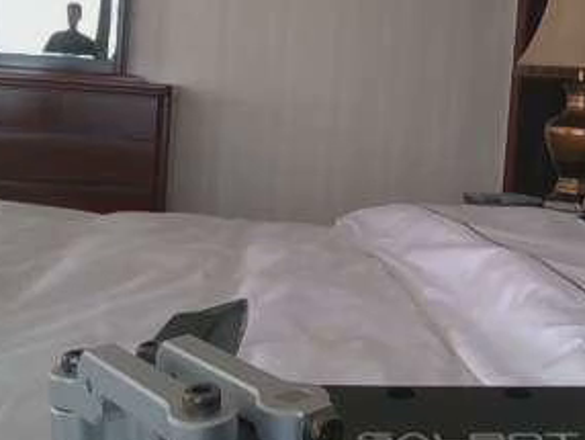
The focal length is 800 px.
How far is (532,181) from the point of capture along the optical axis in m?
3.705

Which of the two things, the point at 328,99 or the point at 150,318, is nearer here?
the point at 150,318

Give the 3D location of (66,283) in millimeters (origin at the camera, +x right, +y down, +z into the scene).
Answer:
(-294, 80, 1124)

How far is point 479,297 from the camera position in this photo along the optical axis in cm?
106.1

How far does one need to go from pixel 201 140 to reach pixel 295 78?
507 millimetres

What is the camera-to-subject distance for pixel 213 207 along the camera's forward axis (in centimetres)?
374.2

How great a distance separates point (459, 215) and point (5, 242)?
2.600 ft

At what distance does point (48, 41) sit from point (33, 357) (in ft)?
9.654

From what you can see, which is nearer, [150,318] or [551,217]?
[150,318]

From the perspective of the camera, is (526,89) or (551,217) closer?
(551,217)

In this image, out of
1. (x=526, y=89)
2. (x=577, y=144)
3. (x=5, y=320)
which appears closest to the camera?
(x=5, y=320)

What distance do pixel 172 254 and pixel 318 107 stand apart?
2467mm

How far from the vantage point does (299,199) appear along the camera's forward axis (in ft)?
12.362

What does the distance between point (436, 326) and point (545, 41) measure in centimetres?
165.5

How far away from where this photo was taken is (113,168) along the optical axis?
125.82 inches

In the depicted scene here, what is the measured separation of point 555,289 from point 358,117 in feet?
9.372

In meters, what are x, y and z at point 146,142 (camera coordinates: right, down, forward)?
(-0.555, -0.307, 3.190)

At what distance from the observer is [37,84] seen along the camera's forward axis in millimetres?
3124

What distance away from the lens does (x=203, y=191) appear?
146.78 inches

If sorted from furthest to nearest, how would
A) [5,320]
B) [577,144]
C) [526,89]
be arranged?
[526,89]
[577,144]
[5,320]

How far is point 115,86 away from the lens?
10.319ft

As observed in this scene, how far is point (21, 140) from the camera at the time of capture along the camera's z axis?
315.2 cm

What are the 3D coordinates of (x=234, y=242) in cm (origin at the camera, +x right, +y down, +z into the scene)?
(-10.0, 3.7, 148.5)
